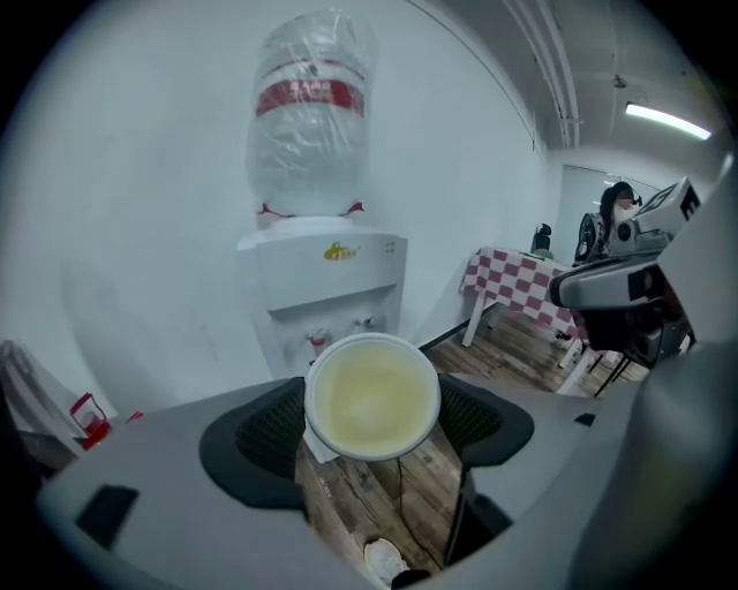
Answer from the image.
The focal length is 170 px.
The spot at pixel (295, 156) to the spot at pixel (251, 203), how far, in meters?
approx. 0.235 m
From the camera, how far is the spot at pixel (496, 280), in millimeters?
approx. 912 mm
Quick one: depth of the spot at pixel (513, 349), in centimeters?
approx. 115.9 cm
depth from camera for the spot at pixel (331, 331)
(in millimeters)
approx. 330 mm
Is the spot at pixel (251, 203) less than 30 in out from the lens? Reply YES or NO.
YES
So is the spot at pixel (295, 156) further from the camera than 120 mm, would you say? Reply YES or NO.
YES
